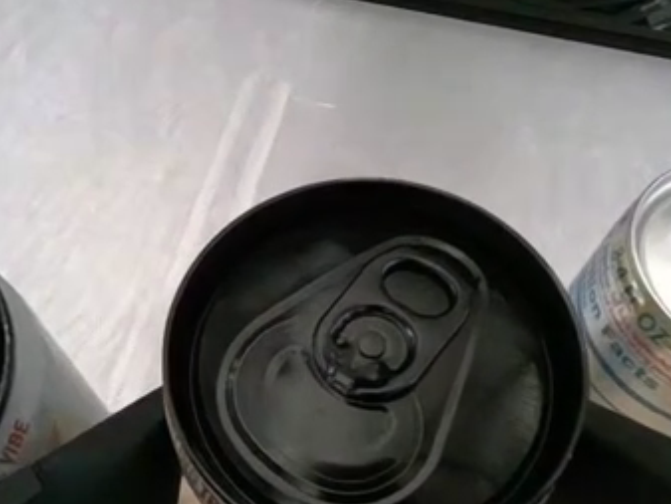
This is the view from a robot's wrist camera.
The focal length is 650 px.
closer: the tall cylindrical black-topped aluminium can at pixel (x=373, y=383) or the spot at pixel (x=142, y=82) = The tall cylindrical black-topped aluminium can at pixel (x=373, y=383)
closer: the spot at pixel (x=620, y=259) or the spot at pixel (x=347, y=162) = The spot at pixel (x=620, y=259)
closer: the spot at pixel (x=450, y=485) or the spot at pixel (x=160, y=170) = The spot at pixel (x=450, y=485)
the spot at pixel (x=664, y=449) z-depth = 8.0 cm
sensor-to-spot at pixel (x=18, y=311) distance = 9.5 cm
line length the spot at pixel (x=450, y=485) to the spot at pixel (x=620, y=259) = 7.7 cm
